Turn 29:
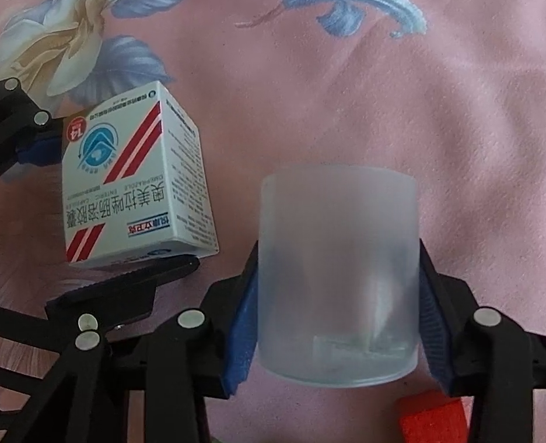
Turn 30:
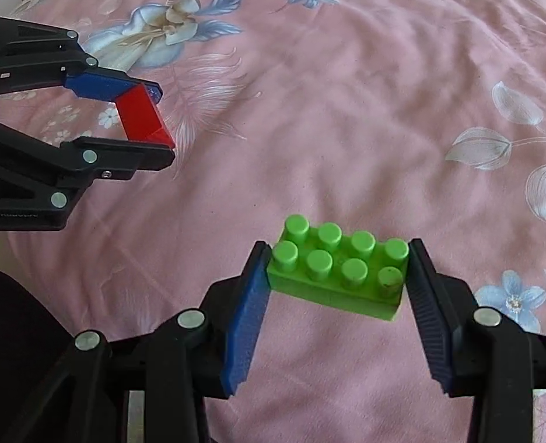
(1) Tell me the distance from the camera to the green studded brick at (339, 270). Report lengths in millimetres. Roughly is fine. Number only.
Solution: 106
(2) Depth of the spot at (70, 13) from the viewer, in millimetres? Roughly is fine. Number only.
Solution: 504
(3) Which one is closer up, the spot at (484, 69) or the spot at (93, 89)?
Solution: spot at (93, 89)
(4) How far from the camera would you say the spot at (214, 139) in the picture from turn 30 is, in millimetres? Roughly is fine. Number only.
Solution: 277
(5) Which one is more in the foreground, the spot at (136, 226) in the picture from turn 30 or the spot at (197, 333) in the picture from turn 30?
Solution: spot at (197, 333) in the picture from turn 30
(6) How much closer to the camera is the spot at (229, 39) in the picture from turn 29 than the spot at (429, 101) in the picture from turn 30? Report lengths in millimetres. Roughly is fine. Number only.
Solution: 126
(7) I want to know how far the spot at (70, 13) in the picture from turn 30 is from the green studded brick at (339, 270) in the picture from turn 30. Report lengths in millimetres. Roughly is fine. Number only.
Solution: 686
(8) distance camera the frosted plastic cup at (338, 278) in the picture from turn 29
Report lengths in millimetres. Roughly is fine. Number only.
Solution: 84
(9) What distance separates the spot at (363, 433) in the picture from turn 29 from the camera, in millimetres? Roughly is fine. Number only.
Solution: 107
